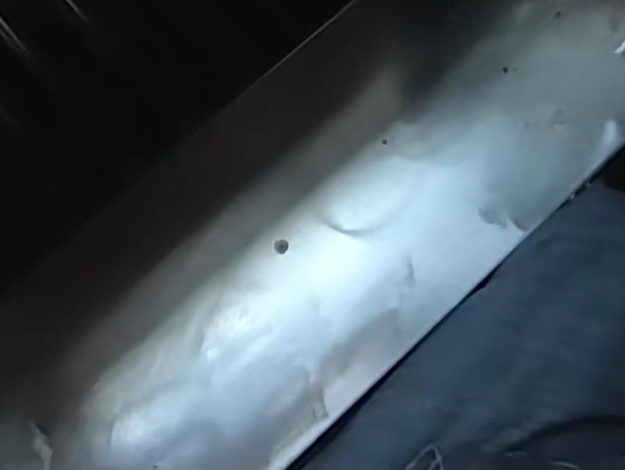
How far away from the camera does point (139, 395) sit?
48.7cm

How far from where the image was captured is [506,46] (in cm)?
47.8

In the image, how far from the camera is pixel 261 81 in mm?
497

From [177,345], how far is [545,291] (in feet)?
0.879

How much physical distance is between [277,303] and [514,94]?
24.4 cm

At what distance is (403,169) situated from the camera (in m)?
0.479

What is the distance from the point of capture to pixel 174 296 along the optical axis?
49.2 centimetres

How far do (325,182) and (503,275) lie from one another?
0.482 feet

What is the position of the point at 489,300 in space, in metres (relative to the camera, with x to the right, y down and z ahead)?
(0.127, 0.042, 0.456)

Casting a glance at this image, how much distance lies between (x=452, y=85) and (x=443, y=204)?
0.095 metres

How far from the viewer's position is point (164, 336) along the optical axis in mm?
490

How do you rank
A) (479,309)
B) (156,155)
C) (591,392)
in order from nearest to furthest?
(591,392), (479,309), (156,155)

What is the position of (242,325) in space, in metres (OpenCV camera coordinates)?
(-0.051, 0.062, 0.482)

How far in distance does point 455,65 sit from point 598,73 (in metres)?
0.112

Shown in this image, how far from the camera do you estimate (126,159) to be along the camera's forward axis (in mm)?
515

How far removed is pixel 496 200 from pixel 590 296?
0.301 feet

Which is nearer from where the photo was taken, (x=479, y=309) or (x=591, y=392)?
(x=591, y=392)

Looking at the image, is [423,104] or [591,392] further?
[423,104]

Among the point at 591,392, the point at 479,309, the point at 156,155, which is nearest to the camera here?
the point at 591,392

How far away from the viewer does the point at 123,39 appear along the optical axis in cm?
52.7

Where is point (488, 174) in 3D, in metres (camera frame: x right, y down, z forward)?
(0.135, -0.049, 0.471)

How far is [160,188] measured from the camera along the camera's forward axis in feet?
1.654
